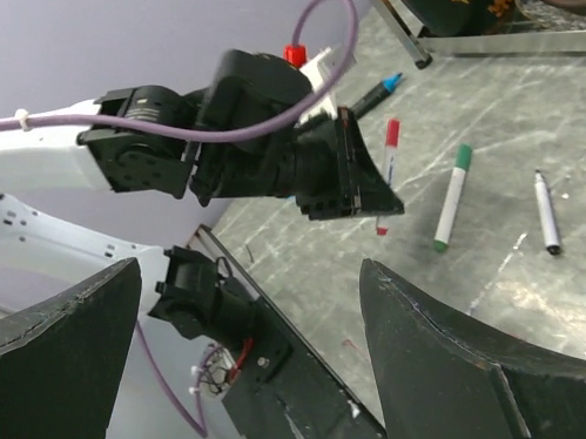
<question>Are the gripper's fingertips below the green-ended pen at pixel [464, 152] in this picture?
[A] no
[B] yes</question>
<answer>B</answer>
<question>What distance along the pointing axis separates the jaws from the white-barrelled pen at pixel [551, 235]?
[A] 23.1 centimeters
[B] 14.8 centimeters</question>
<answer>B</answer>
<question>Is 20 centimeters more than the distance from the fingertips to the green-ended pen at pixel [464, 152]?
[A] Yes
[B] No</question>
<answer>B</answer>
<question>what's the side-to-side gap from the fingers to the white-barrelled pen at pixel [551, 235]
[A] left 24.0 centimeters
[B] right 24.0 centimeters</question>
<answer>B</answer>
